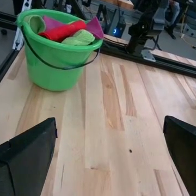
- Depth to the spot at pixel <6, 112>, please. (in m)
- ~0.322 m.
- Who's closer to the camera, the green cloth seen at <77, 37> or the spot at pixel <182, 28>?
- The green cloth seen at <77, 37>.
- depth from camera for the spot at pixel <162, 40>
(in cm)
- ~381.2 cm.
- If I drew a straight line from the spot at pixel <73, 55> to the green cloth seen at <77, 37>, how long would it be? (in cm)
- ~3.3 cm.
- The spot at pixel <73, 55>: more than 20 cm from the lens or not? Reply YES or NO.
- YES.
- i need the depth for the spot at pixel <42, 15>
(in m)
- ~0.380 m.
